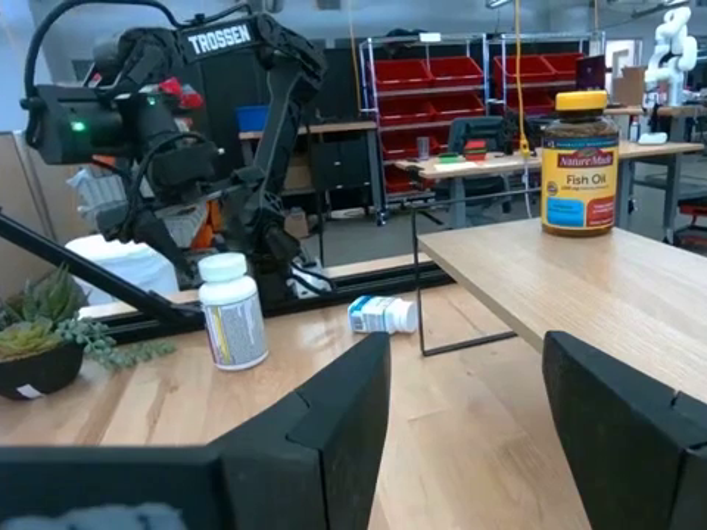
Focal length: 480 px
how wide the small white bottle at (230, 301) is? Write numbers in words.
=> six centimetres
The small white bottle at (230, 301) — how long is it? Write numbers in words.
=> fourteen centimetres
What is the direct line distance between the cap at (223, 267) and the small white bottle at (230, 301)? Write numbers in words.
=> four centimetres
